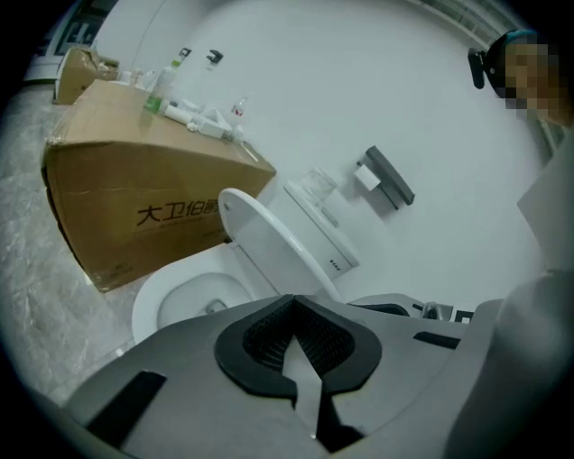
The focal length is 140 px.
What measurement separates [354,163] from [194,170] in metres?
0.635

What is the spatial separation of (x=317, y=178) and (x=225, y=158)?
303 millimetres

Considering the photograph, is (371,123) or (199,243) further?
(199,243)

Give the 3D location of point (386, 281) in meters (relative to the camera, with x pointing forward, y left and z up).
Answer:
(0.604, -0.530, -0.281)

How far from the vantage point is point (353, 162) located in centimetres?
55.6

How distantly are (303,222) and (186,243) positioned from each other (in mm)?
568

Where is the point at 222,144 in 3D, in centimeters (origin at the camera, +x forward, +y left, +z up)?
(47.3, 26.3, 34.4)

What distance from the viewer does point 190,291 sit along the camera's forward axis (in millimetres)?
302

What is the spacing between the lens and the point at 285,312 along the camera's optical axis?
0.306 ft

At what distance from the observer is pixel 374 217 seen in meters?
0.579

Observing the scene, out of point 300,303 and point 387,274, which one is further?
point 387,274

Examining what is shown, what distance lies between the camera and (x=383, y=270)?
602 mm

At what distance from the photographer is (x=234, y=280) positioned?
0.396 metres

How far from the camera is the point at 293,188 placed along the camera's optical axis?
0.419m

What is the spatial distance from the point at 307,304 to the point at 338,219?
614 mm

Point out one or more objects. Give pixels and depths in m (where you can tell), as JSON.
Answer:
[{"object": "bowl", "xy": [193, 302], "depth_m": 0.290}, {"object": "lid", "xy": [268, 242]}]

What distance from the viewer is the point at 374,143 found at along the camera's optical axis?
491mm

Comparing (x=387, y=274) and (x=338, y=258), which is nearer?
(x=338, y=258)
